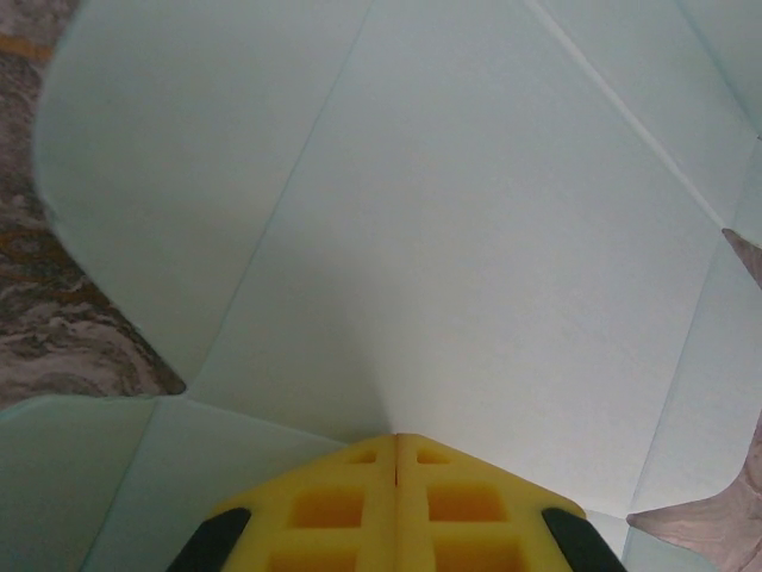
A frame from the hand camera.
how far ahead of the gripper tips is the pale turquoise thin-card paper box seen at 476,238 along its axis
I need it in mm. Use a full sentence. The approach-axis offset between the TCP and the pale turquoise thin-card paper box seen at 476,238 is 30 mm.
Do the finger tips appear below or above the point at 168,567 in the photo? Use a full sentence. The finger tips appear above the point at 168,567 in the photo.
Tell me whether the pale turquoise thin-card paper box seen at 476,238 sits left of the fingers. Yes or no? no
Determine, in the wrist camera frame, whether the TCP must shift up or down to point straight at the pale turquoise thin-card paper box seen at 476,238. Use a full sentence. To point right at the pale turquoise thin-card paper box seen at 476,238, the image-frame shift for the gripper is up.
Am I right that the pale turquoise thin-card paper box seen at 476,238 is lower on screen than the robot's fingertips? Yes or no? No.
